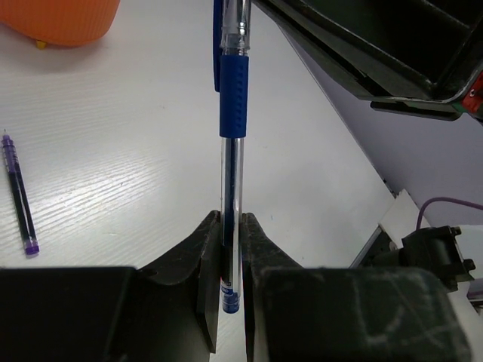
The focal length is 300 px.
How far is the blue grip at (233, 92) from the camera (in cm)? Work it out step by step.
Actual size ≈ 2.8 cm
Endpoints: (232, 137), (234, 55)
Apparent size = √((234 - 232)² + (137 - 55)²) = 82 px
Depth = focal length · actual size / apparent size = 300 · 2.8 / 82 = 10.2 cm
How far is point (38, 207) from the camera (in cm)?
26.5
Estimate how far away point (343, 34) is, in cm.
9.7
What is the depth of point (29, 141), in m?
0.283
